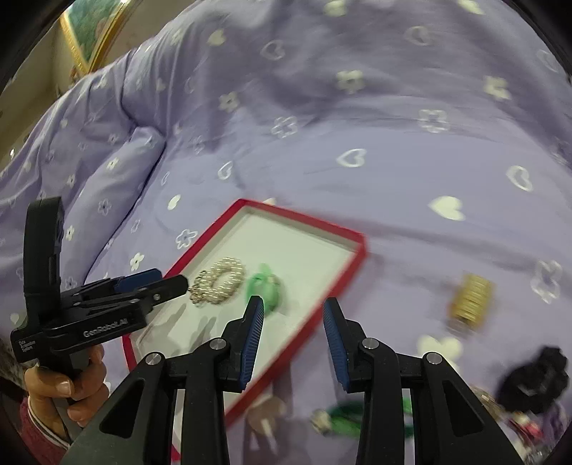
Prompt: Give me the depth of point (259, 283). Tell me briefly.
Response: Looking through the camera, point (259, 283) is about 22.0 cm away.

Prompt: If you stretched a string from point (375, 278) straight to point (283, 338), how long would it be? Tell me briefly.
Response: Measured in 3D, the distance from point (375, 278) to point (283, 338) is 9.9 cm.

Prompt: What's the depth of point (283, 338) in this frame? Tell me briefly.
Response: Point (283, 338) has a depth from the camera of 18.7 cm.

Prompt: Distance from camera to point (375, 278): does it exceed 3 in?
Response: Yep.

